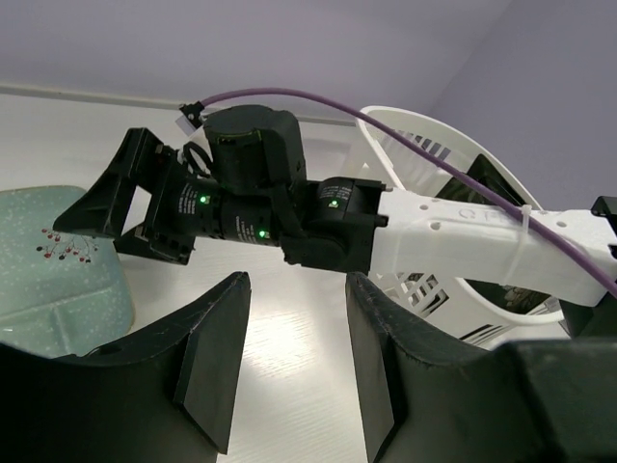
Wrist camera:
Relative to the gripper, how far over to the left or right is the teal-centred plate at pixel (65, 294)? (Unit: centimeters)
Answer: Maybe 24.3 centimeters left.
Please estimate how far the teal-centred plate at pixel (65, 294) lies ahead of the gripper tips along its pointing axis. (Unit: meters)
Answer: Around 0.112 meters to go.
